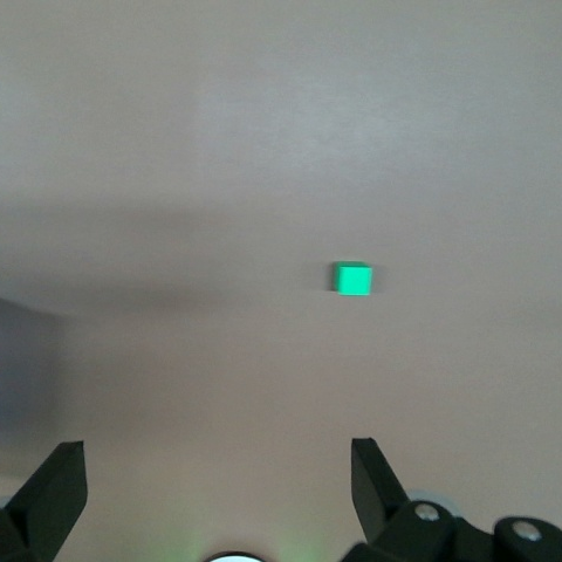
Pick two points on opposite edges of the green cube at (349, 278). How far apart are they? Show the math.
Physical span ~ 4.4 cm
Endpoints: (335, 278), (371, 278)
Span in pixels = 371 - 335 = 36 px
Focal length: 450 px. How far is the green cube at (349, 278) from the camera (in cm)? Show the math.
Distance = focal length * physical span / span in pixels = 450 * 4.4 / 36 = 55.0 cm
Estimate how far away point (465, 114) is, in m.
0.52
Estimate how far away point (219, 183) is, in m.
0.55
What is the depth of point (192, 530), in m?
0.68
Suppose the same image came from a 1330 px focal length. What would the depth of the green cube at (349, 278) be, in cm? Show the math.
Distance = focal length * physical span / span in pixels = 1330 * 4.4 / 36 = 162.6 cm
